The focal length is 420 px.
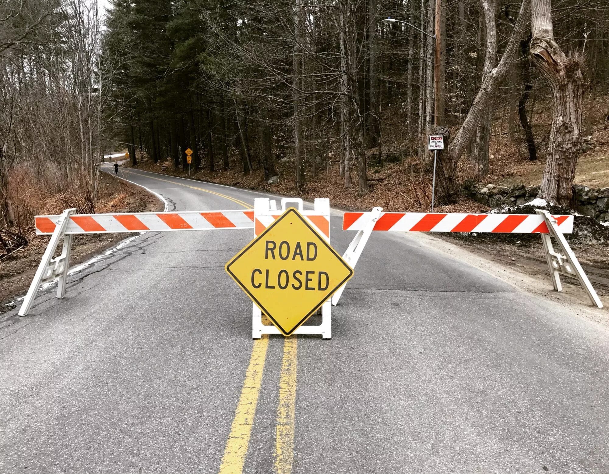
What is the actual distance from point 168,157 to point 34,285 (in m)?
64.0

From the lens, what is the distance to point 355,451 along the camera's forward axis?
260cm

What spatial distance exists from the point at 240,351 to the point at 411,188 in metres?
14.4

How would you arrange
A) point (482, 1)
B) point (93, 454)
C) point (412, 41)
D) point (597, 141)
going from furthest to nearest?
point (412, 41)
point (597, 141)
point (482, 1)
point (93, 454)

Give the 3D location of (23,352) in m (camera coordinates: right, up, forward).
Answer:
(-2.69, -1.11, 4.03)

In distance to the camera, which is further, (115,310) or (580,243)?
(580,243)

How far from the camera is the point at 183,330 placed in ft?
14.9

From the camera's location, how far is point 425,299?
574 cm

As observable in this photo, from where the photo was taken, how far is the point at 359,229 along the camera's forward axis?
17.7ft

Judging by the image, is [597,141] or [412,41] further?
[412,41]

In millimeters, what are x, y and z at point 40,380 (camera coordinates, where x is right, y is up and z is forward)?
(-2186, -1190, 3490)

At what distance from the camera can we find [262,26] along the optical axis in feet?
66.0

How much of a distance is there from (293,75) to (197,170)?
31.2 metres

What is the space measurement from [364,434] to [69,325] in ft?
11.9

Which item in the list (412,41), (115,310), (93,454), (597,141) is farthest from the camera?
(412,41)

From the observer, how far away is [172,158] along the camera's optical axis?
2359 inches

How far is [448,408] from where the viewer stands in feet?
10.1

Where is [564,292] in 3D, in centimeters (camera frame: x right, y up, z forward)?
(383, -82, 620)

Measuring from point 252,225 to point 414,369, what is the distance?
2498 mm

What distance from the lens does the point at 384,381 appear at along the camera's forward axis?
136 inches

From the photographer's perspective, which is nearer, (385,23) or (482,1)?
(482,1)

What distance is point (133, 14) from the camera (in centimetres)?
3428

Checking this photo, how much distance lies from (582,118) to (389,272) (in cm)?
2264
